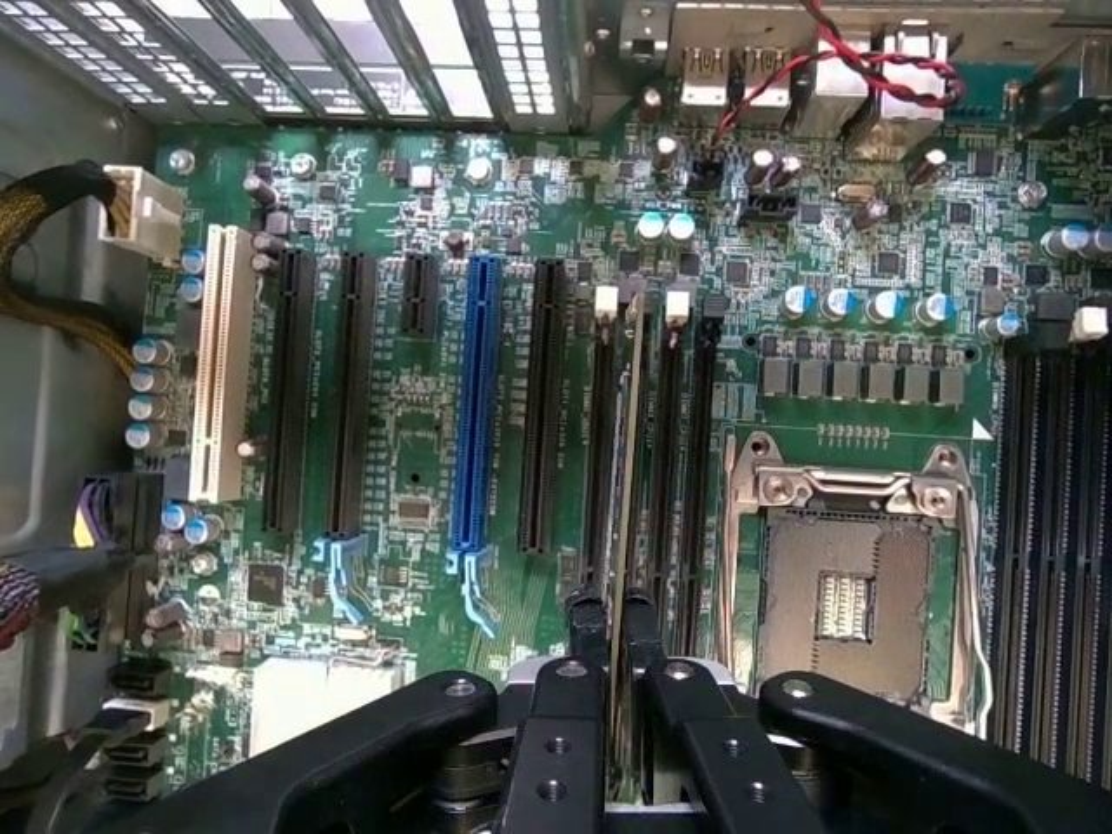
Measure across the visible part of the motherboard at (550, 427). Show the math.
True size ≈ 27.6 cm
Edges: (137, 454), (1004, 399)
Size in the image = √((1004 − 137)² + (454 − 399)²) = 869 px
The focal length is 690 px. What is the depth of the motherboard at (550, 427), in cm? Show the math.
Distance = focal length × true size ÷ size in the image = 690 × 27.6 ÷ 869 = 21.9 cm
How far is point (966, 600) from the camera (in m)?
0.204
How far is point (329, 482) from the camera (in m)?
0.212
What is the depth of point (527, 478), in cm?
20.6
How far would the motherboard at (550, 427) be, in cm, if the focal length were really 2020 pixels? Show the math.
Distance = focal length × true size ÷ size in the image = 2020 × 27.6 ÷ 869 = 64.2 cm
